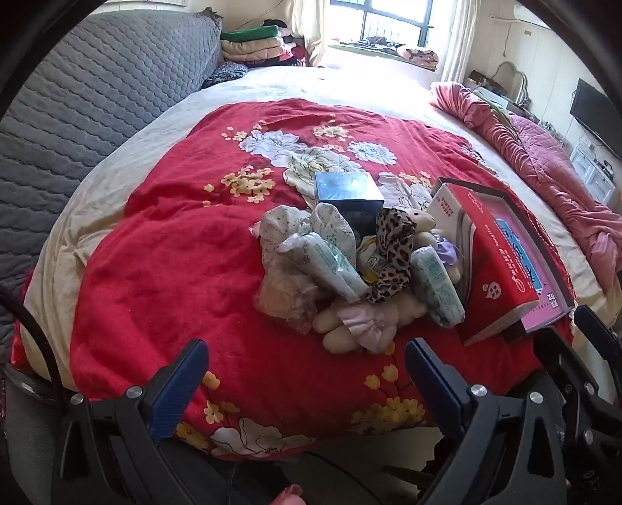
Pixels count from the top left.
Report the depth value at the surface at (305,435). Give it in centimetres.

20.7 centimetres.

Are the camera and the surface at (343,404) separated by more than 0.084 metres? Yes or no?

Yes.

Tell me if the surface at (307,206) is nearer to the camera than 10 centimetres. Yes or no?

No.

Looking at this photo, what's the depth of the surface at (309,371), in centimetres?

20.4 centimetres.

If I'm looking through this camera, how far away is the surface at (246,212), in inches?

12.2 inches.

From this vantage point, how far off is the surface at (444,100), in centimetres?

81.1 centimetres.

